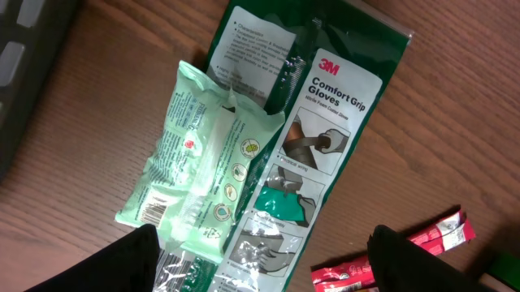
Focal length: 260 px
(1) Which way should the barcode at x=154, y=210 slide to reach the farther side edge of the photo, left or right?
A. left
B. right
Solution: B
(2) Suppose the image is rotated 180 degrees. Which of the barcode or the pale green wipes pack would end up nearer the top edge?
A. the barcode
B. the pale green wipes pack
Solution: A
